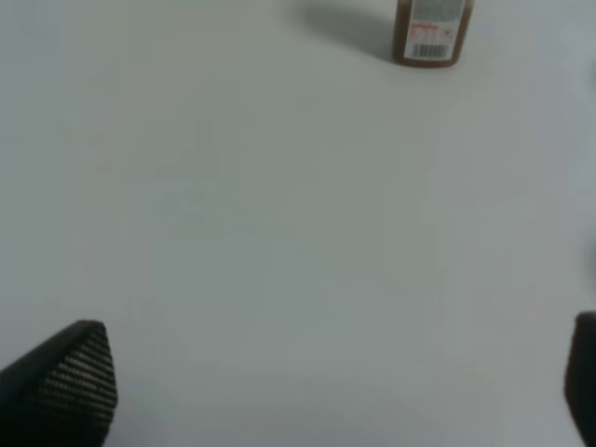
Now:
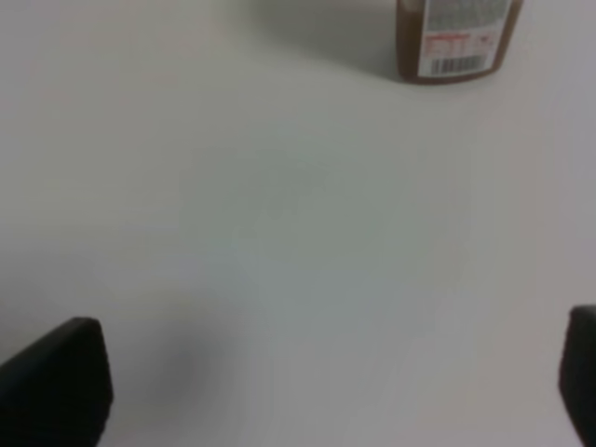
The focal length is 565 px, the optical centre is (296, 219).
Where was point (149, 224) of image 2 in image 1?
[225, 106]
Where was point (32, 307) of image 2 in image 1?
[146, 135]
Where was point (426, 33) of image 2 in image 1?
[411, 21]
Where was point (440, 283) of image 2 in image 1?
[401, 153]
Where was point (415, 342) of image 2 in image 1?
[381, 177]
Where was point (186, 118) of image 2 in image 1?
[257, 59]
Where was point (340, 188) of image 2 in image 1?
[348, 103]
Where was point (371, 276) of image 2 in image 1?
[359, 145]
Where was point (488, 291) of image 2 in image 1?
[429, 159]
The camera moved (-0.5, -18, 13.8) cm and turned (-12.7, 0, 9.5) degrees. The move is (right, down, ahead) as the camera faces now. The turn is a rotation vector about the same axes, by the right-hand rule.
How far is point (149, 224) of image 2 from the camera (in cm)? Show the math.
Match in image 1: (225, 106)
Lens distortion: small
Corrected for the turn = (225, 106) rotated by (12.7, 0, -9.5) degrees = (190, -17)
Parallax in y = -17 - 224 = -241 px
Pixels from centre = -17 - 219 = -236 px
Depth = (focal length * move down - pixels from centre * move ahead) / parallax = (565 * (-18) - (-236) * 13.8) / (-241) = (-10170 - (-3256.8)) / (-241) = -6913.2 / (-241) = 28.7 cm
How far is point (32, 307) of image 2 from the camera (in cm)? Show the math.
Match in image 1: (146, 135)
Lens distortion: small
Corrected for the turn = (146, 135) rotated by (12.7, 0, -9.5) degrees = (115, 29)
Parallax in y = 29 - 307 = -278 px
Pixels from centre = 29 - 219 = -190 px
Depth = (focal length * move down - pixels from centre * move ahead) / parallax = (565 * (-18) - (-190) * 13.8) / (-278) = (-10170 - (-2622)) / (-278) = -7548 / (-278) = 27.2 cm
